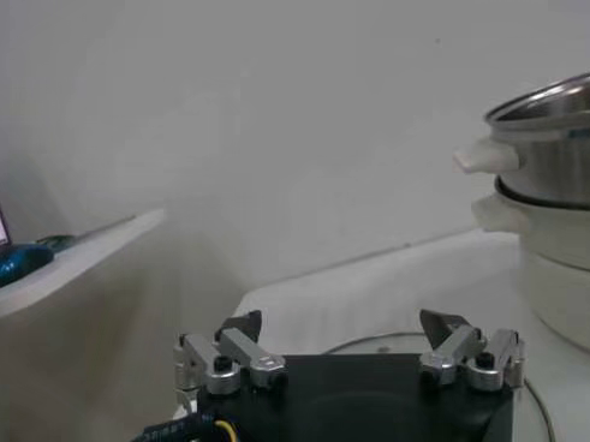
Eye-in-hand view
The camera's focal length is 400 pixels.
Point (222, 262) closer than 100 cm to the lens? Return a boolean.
true

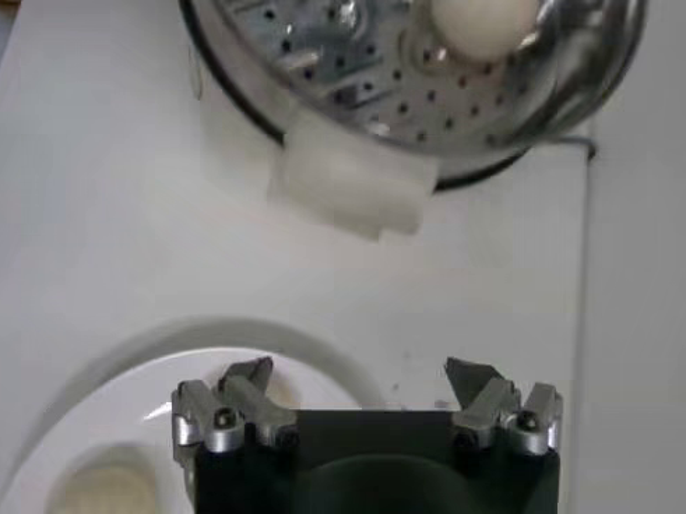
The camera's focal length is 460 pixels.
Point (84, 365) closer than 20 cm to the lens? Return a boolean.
false

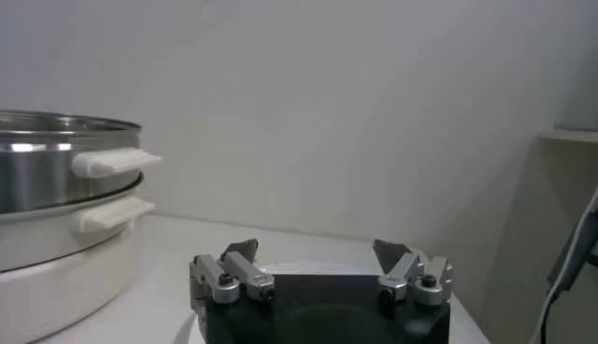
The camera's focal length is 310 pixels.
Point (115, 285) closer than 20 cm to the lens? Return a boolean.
false

